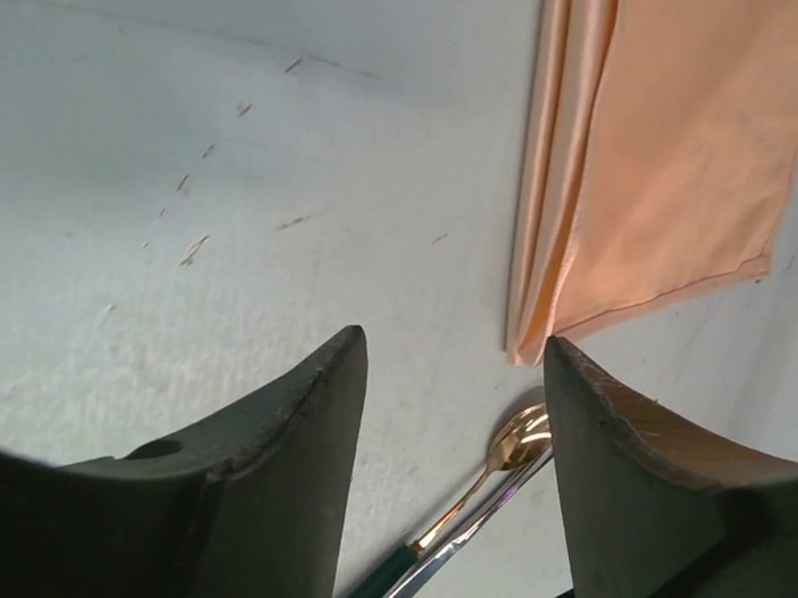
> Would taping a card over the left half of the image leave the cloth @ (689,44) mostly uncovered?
yes
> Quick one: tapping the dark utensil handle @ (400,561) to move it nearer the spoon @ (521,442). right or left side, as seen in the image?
left
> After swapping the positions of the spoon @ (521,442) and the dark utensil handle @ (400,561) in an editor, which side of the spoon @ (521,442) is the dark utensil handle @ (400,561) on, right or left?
right
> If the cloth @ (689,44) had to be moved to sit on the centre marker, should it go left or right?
left
